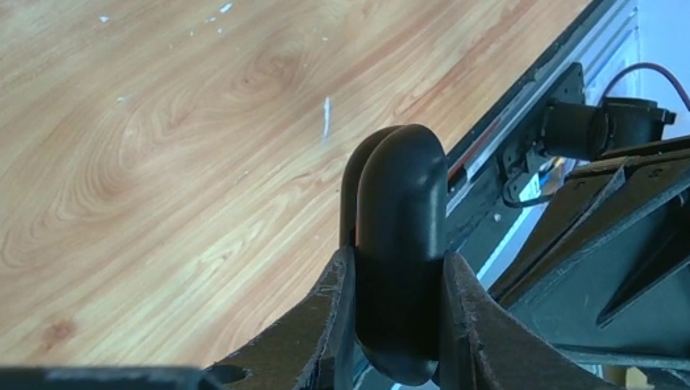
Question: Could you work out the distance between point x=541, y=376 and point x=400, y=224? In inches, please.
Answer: 2.3 inches

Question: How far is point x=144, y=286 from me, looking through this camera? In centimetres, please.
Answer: 34.1 centimetres

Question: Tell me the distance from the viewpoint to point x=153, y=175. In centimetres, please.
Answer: 33.1 centimetres

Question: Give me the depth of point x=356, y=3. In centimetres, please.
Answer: 40.9 centimetres

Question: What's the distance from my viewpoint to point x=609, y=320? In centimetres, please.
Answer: 15.2 centimetres

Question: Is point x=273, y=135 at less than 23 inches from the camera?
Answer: Yes

